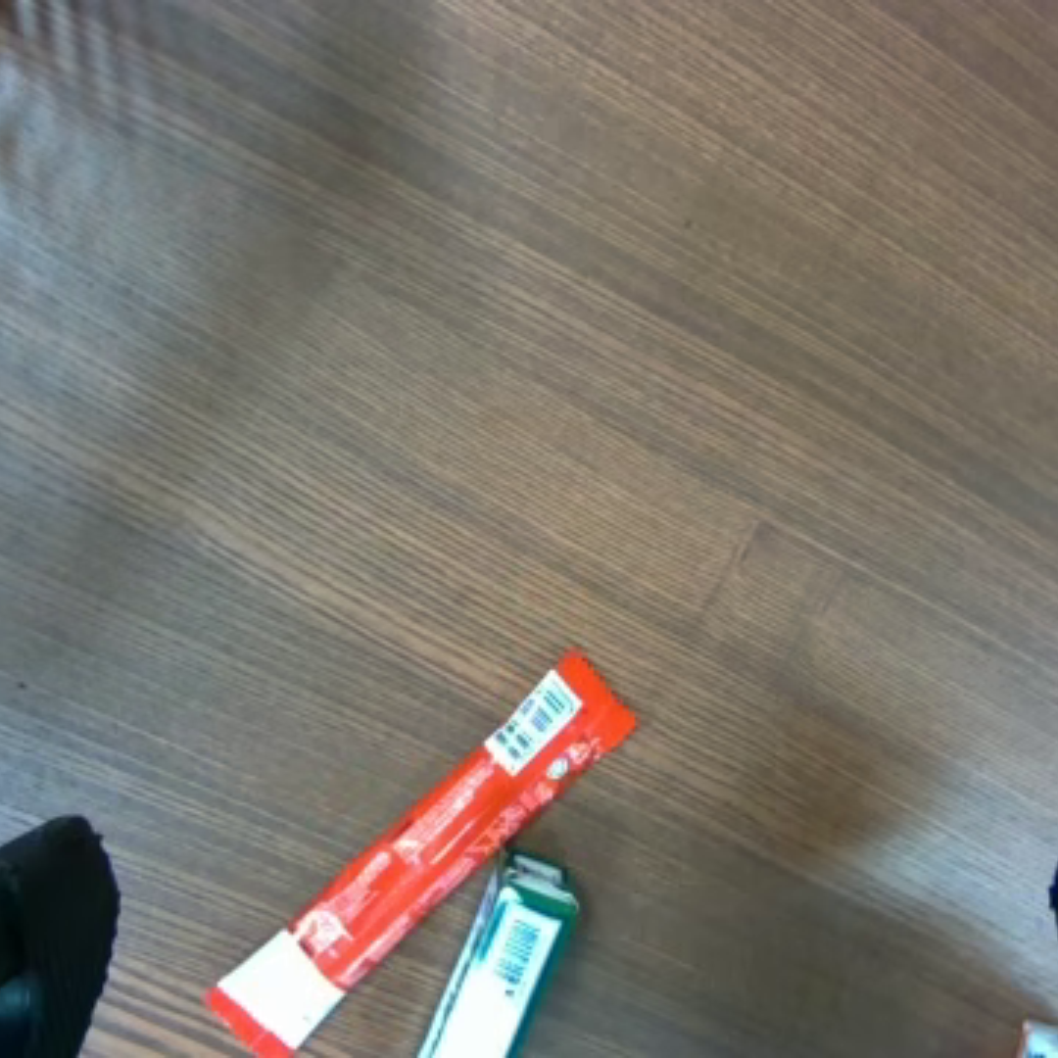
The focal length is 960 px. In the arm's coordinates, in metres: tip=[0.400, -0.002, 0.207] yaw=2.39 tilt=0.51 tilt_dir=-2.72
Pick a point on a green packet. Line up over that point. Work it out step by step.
Green packet: pixel (524, 915)
Going straight down, the gripper lands at: (440, 642)
Gap right in the picture ≈ 0.024 m
Gap up in the picture ≈ -0.077 m
Picture right, in the arm's axes = (cos(yaw), sin(yaw)) = (cos(2.39), sin(2.39)) = (-0.731, 0.683)
Picture up, in the arm's axes = (-sin(yaw), cos(yaw)) = (-0.683, -0.731)
Move = gap right · picture right + gap up · picture up = 0.024 · (-0.731, 0.683) + (-0.077) · (-0.683, -0.731) = (0.035, 0.073) m
Target = tip + move = (0.400, -0.002) + (0.035, 0.073) = (0.435, 0.071) m
Distance to move = √(0.035² + 0.073²) = 0.081 m
Lined up before the move (within 0.02 m)? 0.081 ≥ 0.02, so no
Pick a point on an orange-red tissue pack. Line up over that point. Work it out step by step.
Orange-red tissue pack: pixel (277, 994)
Going straight down, the gripper lands at: (440, 642)
Gap right in the picture ≈ -0.049 m
Gap up in the picture ≈ -0.110 m
Picture right, in the arm's axes = (cos(yaw), sin(yaw)) = (cos(2.39), sin(2.39)) = (-0.731, 0.683)
Picture up, in the arm's axes = (-sin(yaw), cos(yaw)) = (-0.683, -0.731)
Move = gap right · picture right + gap up · picture up = -0.049 · (-0.731, 0.683) + (-0.110) · (-0.683, -0.731) = (0.111, 0.047) m
Target = tip + move = (0.400, -0.002) + (0.111, 0.047) = (0.511, 0.045) m
Distance to move = √(0.111² + 0.047²) = 0.121 m
Lined up before the move (within 0.02 m)? 0.121 ≥ 0.02, so no
